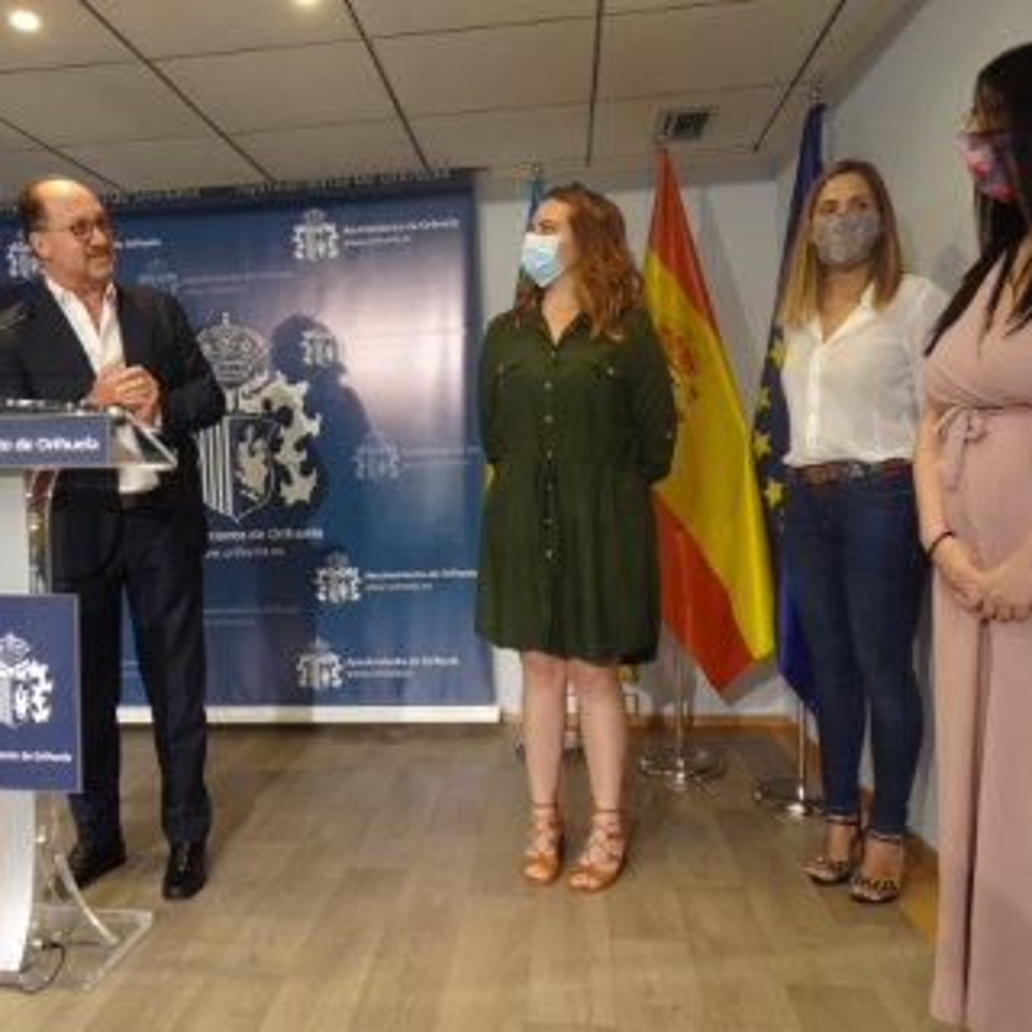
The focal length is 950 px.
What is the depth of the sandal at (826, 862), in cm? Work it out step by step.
Edges: (853, 814), (824, 885)
Real span ≈ 19.1 cm
Span in the image = √((853 − 824)² + (885 − 814)²) = 77 px
Depth = focal length × real span ÷ span in the image = 950 × 19.1 ÷ 77 = 235.6 cm
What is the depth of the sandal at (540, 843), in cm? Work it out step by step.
Edges: (548, 803), (539, 885)
Real span ≈ 20.9 cm
Span in the image = √((548 − 539)² + (885 − 803)²) = 82 px
Depth = focal length × real span ÷ span in the image = 950 × 20.9 ÷ 82 = 242.1 cm
